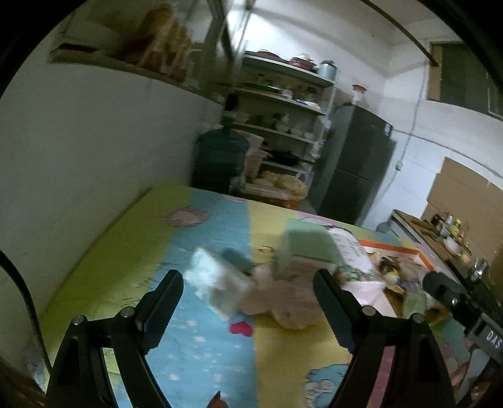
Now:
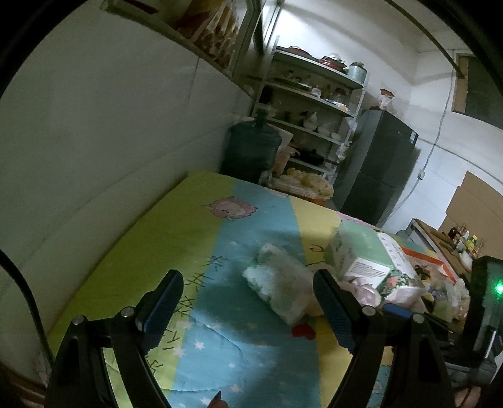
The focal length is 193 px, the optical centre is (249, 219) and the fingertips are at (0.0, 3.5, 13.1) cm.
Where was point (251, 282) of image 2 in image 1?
[190, 283]
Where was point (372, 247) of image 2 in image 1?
[318, 244]
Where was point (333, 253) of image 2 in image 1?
[279, 253]
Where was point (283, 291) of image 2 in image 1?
[214, 290]
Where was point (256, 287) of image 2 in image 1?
[194, 287]
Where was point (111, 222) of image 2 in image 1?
[79, 237]
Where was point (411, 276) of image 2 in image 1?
[365, 270]
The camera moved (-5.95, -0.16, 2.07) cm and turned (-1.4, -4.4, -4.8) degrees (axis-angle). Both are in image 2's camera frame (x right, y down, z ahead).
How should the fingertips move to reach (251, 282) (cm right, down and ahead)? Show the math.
Same point in image 1: (190, 283)
Lens distortion: too large to triangulate
Depth: about 19.2 cm
Right of the camera: about 0.1 cm
Down from the camera: about 6.5 cm
Offset = (right, down, depth) - fingertips = (0.1, 6.5, 19.2) - (0.0, 3.5, 13.1) = (0.1, 3.0, 6.1) cm
Between the fingers? no
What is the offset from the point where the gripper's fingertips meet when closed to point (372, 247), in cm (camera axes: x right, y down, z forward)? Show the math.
Same point in image 1: (318, 244)
Lens distortion: too large to triangulate
Depth: about 21.4 cm
Right of the camera: about 16.1 cm
Down from the camera: about 3.7 cm
Offset = (right, down, depth) - fingertips = (16.1, 3.7, 21.4) - (0.0, 3.5, 13.1) = (16.1, 0.2, 8.3) cm
Between the fingers? no
